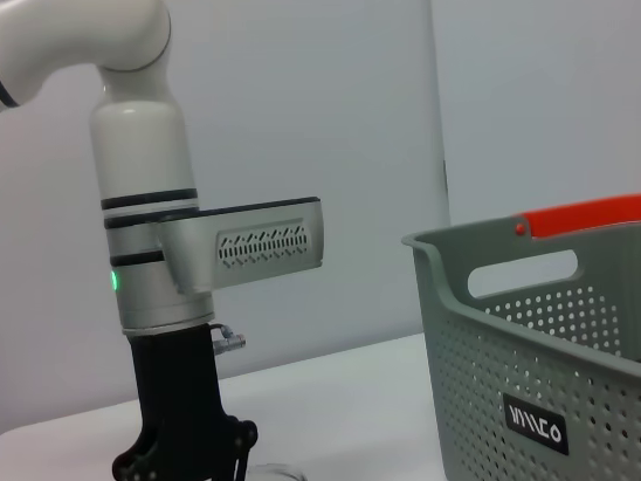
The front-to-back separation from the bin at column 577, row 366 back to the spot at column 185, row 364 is 120 mm.
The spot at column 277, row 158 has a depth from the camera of 912 mm.
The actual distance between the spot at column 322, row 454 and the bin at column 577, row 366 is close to 338 mm.
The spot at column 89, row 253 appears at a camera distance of 873 mm.
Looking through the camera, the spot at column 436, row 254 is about 483 mm away.
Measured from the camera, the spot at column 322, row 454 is 640 mm away.
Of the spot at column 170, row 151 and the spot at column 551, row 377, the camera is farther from the spot at column 170, row 151.
